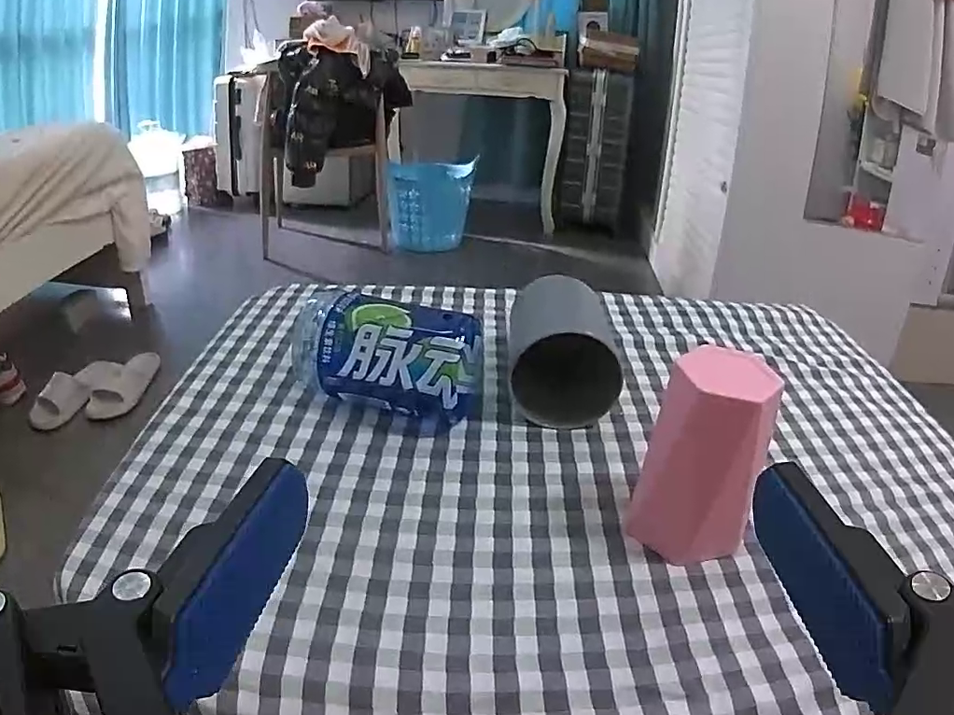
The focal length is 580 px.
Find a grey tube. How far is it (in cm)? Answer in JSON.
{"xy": [552, 321], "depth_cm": 34.9}
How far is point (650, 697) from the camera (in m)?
0.186
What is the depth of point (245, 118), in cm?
235.4
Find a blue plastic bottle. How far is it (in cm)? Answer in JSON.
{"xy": [412, 359], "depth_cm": 32.6}
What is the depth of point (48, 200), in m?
1.035
